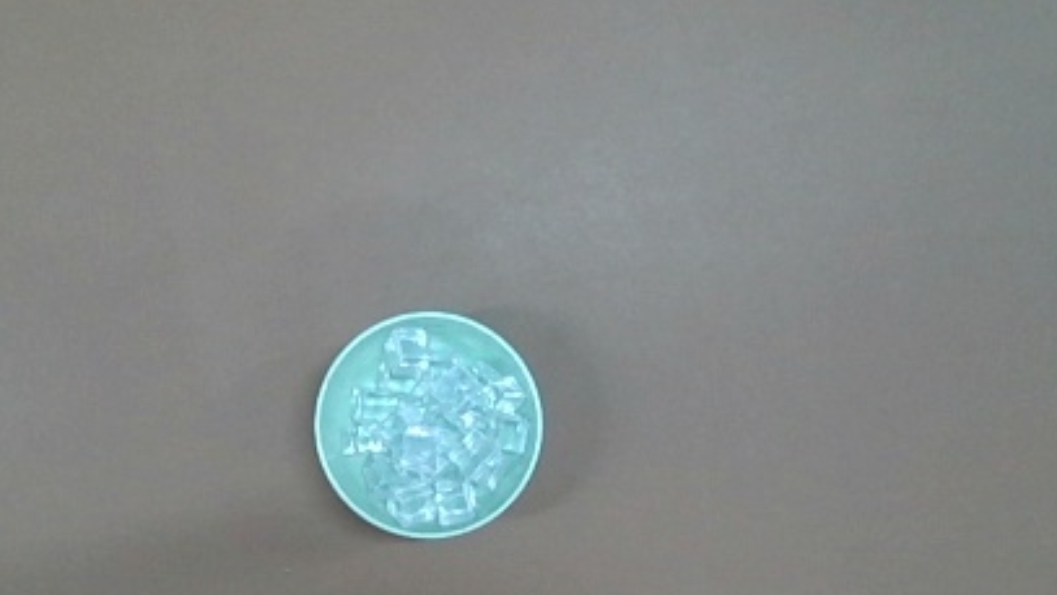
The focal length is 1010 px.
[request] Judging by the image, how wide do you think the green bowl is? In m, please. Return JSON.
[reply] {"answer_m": 0.136}
